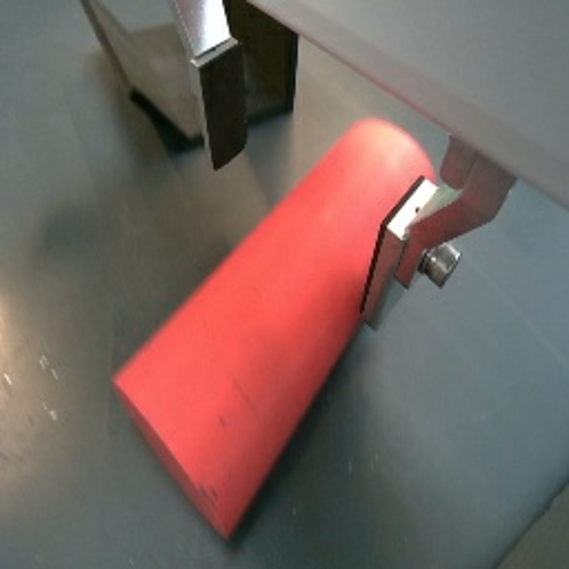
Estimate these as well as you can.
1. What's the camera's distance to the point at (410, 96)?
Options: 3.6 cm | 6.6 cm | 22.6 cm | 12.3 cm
6.6 cm
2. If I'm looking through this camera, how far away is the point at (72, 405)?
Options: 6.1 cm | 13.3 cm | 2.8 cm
13.3 cm
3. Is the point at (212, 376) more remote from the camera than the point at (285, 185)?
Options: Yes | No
No
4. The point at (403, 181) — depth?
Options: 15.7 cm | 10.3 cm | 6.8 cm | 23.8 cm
15.7 cm
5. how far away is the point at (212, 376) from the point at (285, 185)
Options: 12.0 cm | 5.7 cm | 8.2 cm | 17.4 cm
12.0 cm
